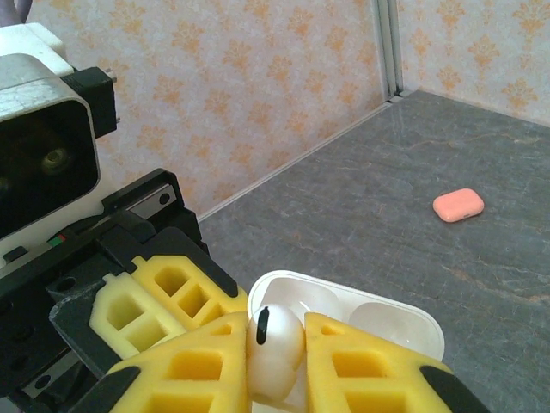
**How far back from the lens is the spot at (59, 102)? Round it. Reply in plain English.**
In this image, the depth of the spot at (59, 102) is roughly 9 cm.

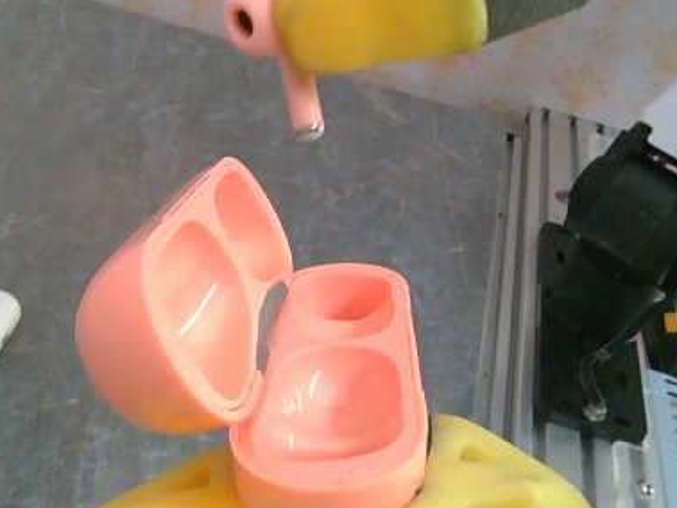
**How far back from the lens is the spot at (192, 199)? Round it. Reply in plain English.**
In this image, the depth of the spot at (192, 199) is roughly 9 cm.

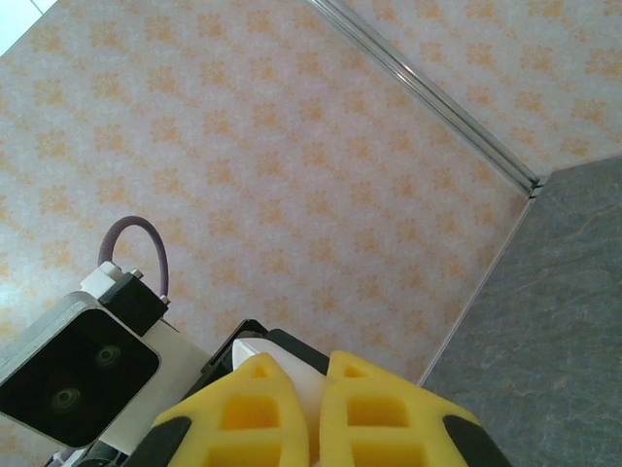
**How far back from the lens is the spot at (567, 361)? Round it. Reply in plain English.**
In this image, the depth of the spot at (567, 361) is roughly 48 cm.

